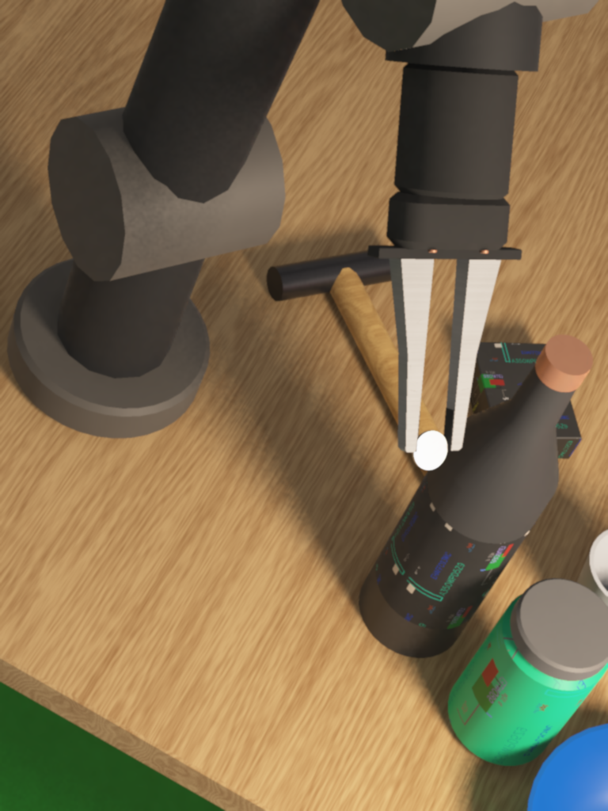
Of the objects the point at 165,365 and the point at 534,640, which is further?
the point at 165,365

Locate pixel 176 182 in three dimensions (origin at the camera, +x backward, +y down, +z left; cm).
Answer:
(-137.6, -13.8, 7.9)

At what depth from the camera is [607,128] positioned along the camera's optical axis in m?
1.88

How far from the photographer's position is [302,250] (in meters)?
1.71

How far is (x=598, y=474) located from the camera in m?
1.66

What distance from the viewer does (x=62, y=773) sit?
2094 millimetres

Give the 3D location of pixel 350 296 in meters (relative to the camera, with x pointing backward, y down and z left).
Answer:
(-1.661, -0.082, -0.035)

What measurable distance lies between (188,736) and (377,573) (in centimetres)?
17.2

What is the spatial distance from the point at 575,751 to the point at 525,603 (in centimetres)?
12.5

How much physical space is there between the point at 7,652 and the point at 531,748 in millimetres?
351

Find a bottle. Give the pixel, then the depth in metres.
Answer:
[473,512], 1.381 metres

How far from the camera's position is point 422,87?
1182mm

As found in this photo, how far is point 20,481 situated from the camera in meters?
1.51

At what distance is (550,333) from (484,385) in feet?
0.37

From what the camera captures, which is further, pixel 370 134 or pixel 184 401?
pixel 370 134

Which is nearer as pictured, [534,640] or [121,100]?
[534,640]

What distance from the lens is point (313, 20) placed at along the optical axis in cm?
186.0

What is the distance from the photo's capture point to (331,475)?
1589mm
